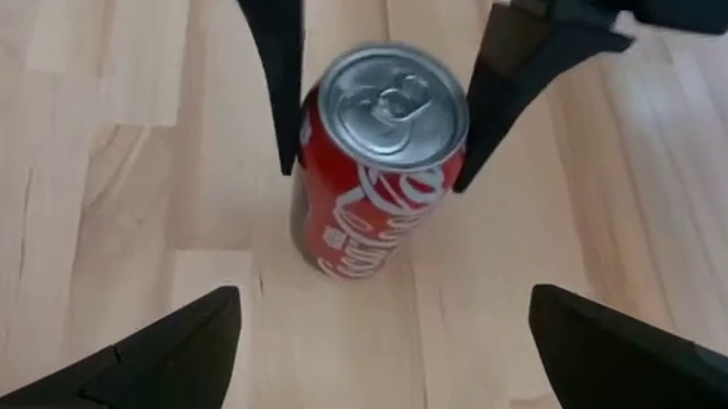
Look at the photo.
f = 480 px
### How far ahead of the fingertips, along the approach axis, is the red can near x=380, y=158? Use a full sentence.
The remaining forward travel before the fingers are even with the red can near x=380, y=158 is 61 millimeters.

